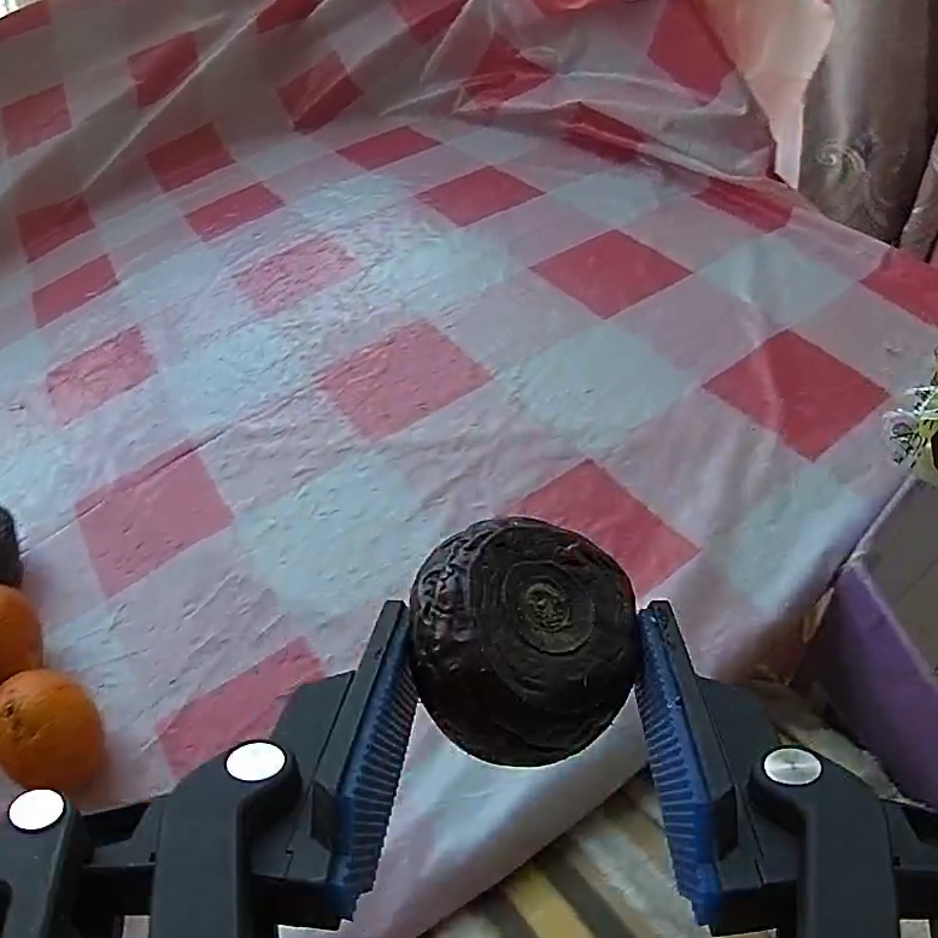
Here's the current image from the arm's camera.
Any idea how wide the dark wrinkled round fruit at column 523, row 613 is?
1.4 inches.
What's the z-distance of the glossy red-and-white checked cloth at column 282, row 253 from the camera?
14.9 inches.
